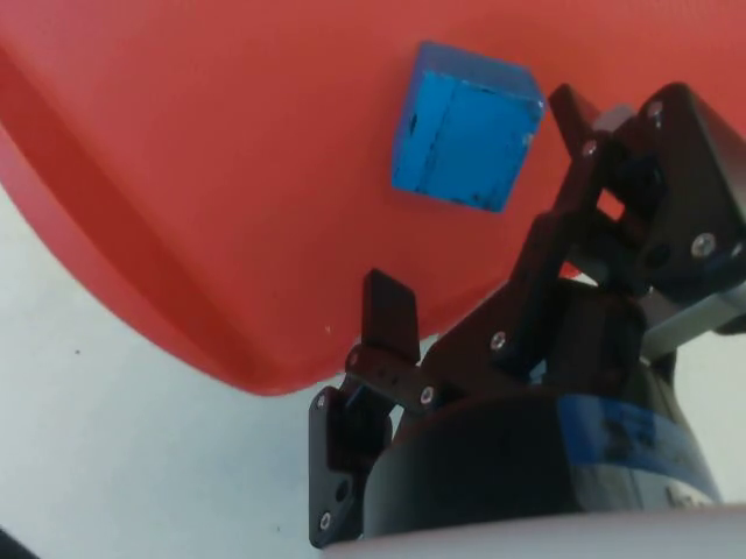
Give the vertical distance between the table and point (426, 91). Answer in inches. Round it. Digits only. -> 2
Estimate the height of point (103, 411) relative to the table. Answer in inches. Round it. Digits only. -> 0
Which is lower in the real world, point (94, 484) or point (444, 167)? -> point (94, 484)
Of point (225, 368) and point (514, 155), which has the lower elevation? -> point (225, 368)
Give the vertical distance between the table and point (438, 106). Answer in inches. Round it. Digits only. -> 2
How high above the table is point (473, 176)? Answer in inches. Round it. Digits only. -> 2
